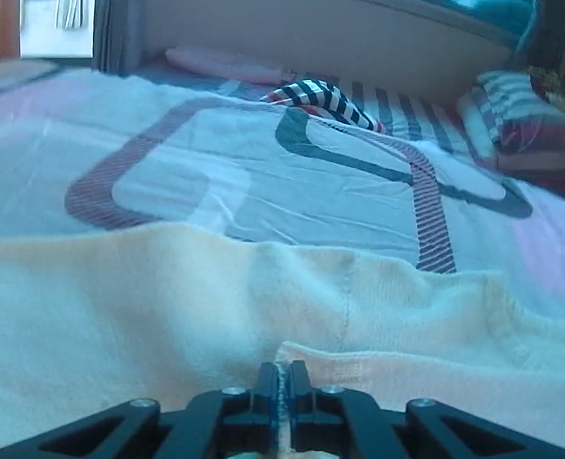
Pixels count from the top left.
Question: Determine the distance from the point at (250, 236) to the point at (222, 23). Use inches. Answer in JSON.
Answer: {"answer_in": 68.1}

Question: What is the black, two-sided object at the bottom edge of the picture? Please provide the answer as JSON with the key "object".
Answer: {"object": "gripper"}

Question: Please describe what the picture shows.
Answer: A black gripper is positioned at a cream-coloured piece of fabric lying on a bed with patterned covers, with striped bedding visible in the background.

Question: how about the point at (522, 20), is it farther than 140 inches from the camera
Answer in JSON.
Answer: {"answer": false}

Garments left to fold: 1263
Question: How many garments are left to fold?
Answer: 1263 garments

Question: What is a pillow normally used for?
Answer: Supporting the head during rest

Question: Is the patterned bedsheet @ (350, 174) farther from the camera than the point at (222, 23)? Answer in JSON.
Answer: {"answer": false}

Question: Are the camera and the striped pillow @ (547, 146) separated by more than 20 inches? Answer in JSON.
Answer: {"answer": true}

